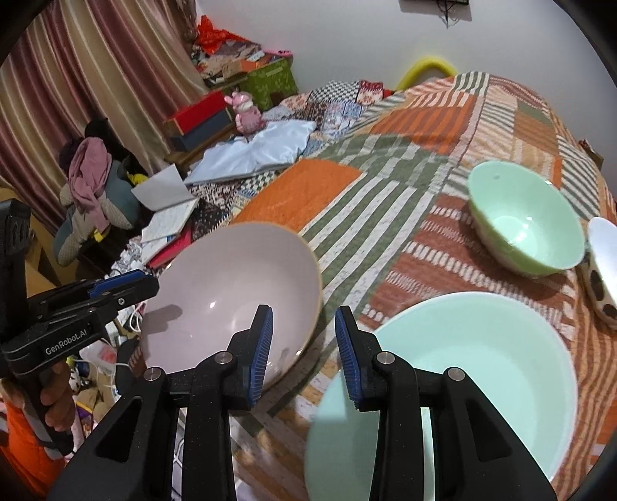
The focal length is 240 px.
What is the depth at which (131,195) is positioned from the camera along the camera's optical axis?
80.2 centimetres

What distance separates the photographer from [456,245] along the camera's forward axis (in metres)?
0.19

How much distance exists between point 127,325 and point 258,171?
0.56 m

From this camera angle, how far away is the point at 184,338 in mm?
155

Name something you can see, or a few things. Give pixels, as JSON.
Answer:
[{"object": "white spotted bowl", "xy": [602, 270]}, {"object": "mint bowl", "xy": [525, 220]}, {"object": "wide mint plate", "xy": [508, 366]}]

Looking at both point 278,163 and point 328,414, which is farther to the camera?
point 278,163

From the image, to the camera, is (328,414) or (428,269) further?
(428,269)

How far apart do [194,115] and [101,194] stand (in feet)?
1.86

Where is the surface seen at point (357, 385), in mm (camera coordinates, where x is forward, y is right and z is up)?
(67, 18, -41)

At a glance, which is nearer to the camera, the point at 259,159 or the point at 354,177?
the point at 354,177

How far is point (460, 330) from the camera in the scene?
0.420 feet

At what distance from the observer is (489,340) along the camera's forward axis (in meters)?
0.12

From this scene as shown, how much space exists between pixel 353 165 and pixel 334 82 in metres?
0.82

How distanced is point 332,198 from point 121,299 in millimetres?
244

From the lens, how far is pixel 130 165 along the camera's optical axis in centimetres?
95.2

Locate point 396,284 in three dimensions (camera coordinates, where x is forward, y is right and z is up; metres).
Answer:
(0.183, 0.077, -0.023)

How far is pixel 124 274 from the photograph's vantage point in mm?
167

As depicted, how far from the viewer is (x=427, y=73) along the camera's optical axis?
95.2cm
